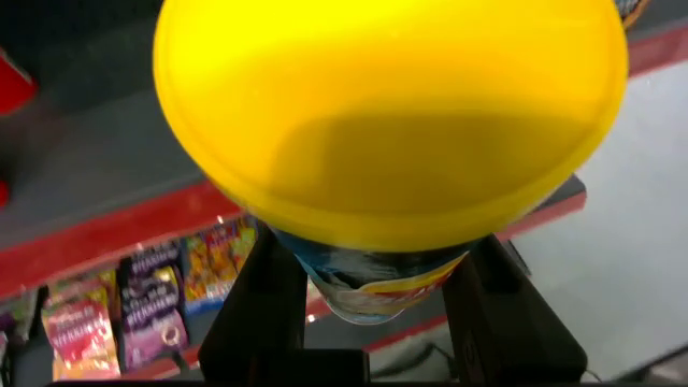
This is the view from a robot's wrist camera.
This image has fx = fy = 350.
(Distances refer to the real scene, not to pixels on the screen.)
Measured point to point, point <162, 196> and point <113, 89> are 174mm apart.
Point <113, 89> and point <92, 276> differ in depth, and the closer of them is point <113, 89>.
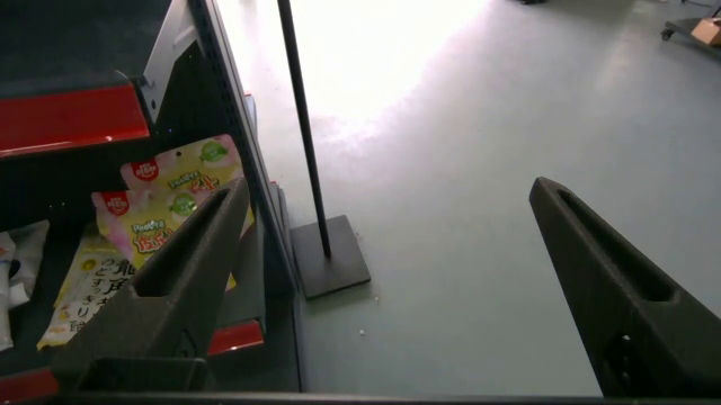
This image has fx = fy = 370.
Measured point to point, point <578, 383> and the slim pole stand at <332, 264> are 793mm apart.
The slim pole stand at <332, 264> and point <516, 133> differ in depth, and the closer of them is the slim pole stand at <332, 264>.
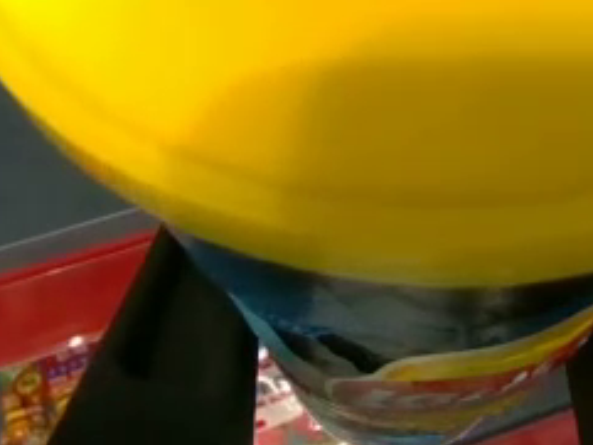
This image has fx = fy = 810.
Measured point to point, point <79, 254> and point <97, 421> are 248mm apart.
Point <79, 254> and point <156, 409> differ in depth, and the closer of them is point <156, 409>.
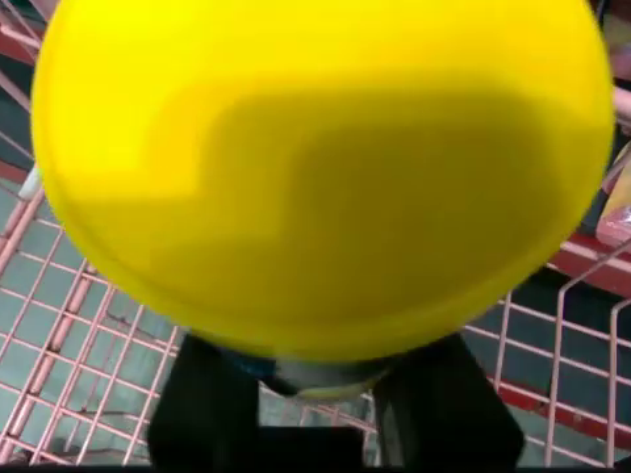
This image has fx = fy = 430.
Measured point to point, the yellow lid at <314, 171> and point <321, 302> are 15mm apart.
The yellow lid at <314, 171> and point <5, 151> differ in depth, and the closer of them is the yellow lid at <314, 171>.
